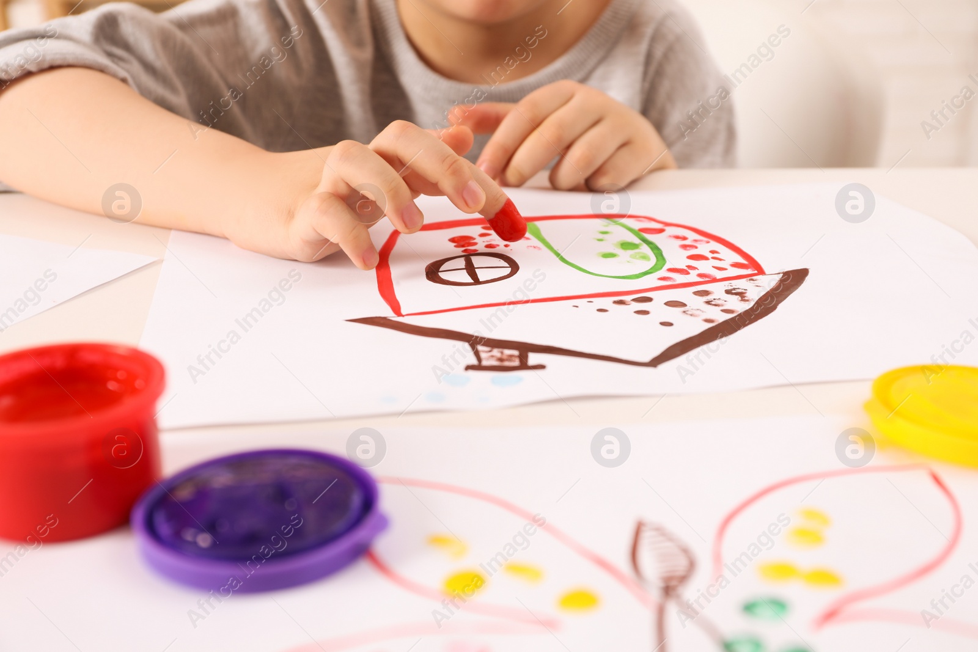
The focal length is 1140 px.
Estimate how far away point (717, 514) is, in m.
0.306
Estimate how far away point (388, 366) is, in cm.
36.9
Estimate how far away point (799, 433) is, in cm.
33.5
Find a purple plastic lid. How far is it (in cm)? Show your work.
Location: (259, 519)
Edge pixels: (136, 534), (376, 505)
Size in pixels = √((376 - 136)² + (534 - 505)²) = 242 px
Actual size ≈ 6.2 cm
Distance from the camera = focal length × actual size / size in pixels = 1140 × 6.2 / 242 = 29.2 cm
